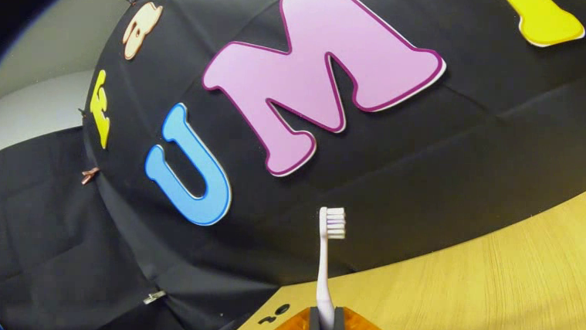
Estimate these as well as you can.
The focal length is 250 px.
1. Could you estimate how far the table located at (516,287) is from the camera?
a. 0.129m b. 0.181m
b
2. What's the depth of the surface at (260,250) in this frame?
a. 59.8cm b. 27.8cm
a
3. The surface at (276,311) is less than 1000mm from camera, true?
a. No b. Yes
b
